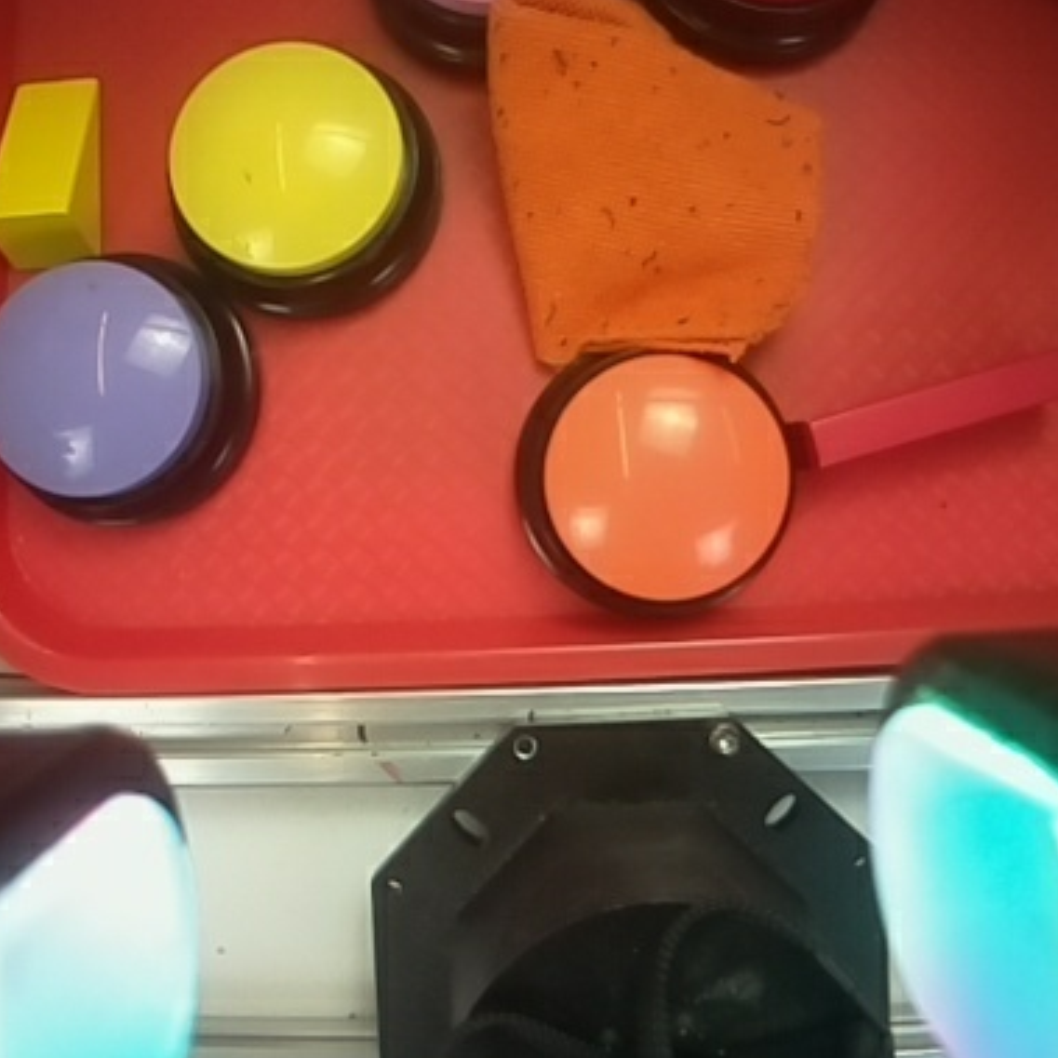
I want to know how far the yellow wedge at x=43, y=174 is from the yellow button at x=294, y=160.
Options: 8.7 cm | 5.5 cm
8.7 cm

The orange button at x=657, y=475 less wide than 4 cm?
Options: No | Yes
No

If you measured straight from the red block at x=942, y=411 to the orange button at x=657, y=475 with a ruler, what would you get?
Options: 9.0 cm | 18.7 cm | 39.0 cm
9.0 cm

